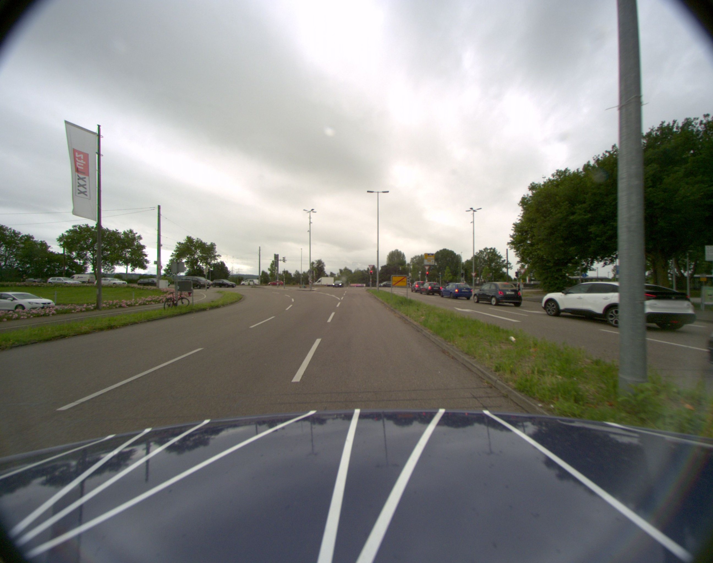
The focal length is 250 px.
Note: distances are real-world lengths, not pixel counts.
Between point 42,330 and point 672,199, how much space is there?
91.2 feet

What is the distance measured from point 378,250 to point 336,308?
1573 cm

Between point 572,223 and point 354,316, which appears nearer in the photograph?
point 354,316

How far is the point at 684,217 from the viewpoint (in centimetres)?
1266

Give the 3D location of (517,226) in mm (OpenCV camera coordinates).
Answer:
(24152, -8742, 37964)

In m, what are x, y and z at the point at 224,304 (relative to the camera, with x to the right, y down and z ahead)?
(-9.83, 1.49, 18.45)

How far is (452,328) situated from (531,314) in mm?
7745

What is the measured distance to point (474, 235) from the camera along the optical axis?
1714 inches

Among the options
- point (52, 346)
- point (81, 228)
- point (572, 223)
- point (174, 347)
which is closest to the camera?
point (174, 347)

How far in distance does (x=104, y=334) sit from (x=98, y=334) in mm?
167

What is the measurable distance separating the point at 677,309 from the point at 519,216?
128 feet

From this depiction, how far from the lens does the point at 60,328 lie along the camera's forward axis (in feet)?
28.3

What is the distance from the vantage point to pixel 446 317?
9264 mm

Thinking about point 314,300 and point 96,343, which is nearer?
point 96,343

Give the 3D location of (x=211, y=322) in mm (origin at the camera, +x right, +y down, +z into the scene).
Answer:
(-6601, 1748, 11327)

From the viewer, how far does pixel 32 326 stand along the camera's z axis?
10.2 m

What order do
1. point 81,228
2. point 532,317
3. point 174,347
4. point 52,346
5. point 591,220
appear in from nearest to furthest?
point 174,347 → point 52,346 → point 532,317 → point 591,220 → point 81,228

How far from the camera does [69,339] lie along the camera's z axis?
8226mm

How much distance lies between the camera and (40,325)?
10.3m

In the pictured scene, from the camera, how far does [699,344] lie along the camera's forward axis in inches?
256

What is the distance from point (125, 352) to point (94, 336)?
12.3 feet

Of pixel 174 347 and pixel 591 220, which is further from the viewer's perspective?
pixel 591 220

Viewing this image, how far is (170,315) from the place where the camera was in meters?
13.1
